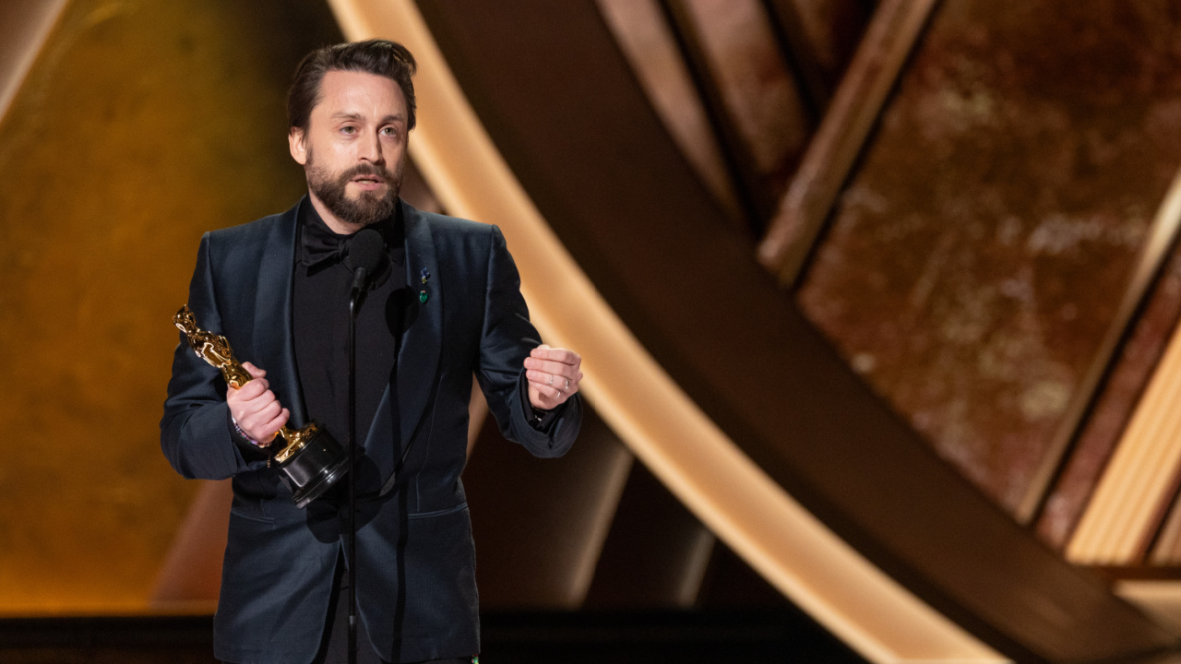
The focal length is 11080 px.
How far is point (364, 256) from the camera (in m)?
16.459
